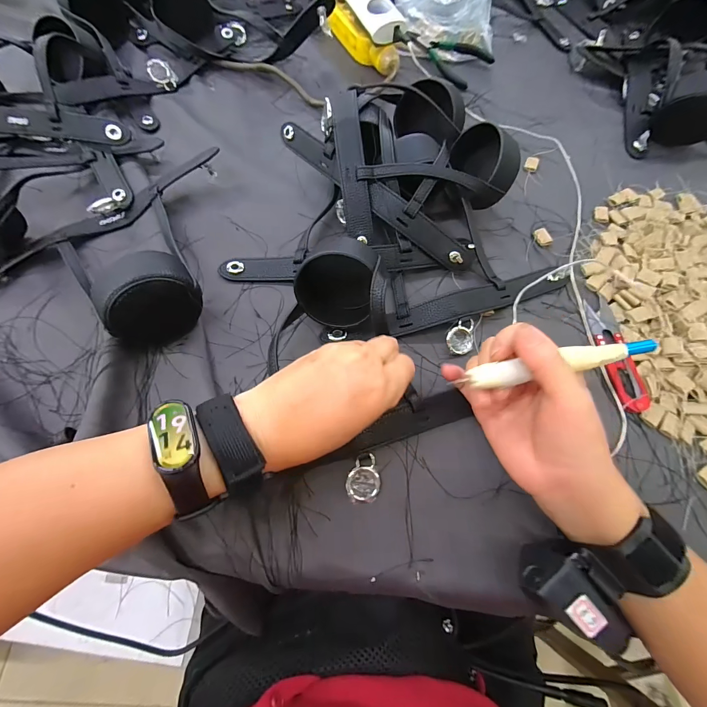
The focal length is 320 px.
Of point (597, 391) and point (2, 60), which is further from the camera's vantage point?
point (2, 60)

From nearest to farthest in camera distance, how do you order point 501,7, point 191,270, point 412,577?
point 412,577 < point 191,270 < point 501,7

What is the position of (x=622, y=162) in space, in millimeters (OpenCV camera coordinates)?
(344, -245, 411)

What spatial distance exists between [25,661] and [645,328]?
1361 millimetres

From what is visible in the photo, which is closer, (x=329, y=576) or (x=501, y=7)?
(x=329, y=576)

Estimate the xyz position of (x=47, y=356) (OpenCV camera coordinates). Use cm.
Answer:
(-28.0, 0.3, 29.4)

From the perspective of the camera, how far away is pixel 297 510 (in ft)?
0.828

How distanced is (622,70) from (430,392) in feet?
1.872

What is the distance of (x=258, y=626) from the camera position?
28.8cm

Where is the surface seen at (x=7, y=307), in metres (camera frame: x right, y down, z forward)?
(-0.336, -0.045, 0.311)

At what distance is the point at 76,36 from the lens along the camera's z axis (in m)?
0.403

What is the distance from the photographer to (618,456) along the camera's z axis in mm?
276

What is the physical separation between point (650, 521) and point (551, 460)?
0.206 ft

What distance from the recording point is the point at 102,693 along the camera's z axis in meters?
0.729

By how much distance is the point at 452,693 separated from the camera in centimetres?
25.6

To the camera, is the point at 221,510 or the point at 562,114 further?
the point at 562,114

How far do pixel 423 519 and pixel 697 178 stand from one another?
0.534m

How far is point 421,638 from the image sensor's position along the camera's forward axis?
28.1 cm

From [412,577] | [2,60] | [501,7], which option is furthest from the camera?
[501,7]

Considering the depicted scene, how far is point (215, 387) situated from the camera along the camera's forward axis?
0.933 ft

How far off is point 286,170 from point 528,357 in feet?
1.195

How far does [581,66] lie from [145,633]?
41.04 inches

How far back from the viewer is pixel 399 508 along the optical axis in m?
0.256
